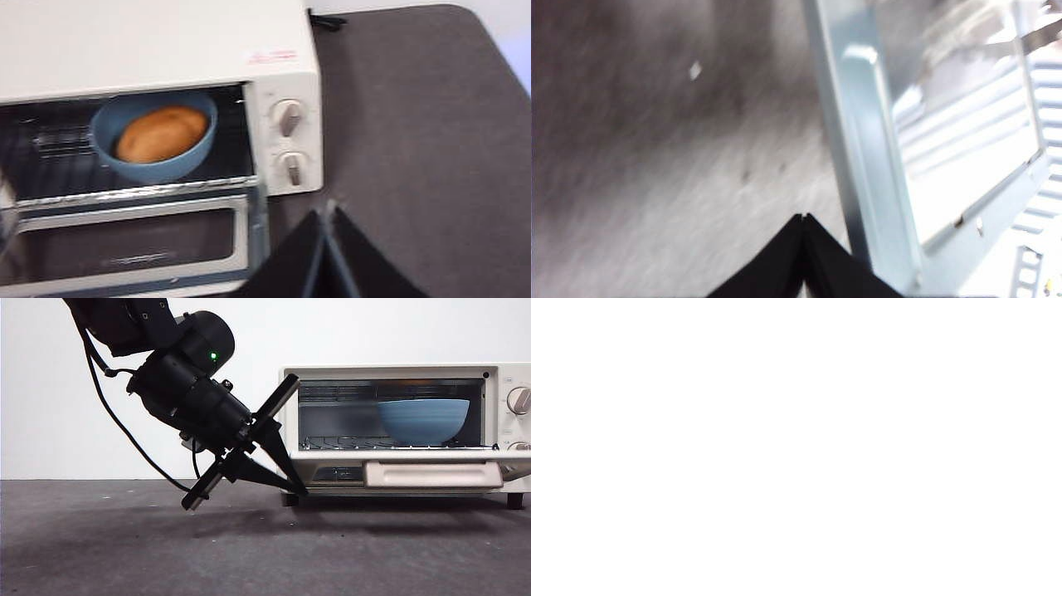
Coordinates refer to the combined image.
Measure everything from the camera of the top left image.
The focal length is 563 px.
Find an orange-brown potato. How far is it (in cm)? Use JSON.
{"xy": [159, 134], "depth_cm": 57.1}
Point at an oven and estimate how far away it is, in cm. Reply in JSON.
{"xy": [133, 16], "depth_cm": 59.1}
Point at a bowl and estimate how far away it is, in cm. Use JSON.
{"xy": [197, 157], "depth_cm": 58.7}
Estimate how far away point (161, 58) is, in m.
0.539
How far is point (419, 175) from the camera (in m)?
0.705
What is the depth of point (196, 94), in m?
0.603
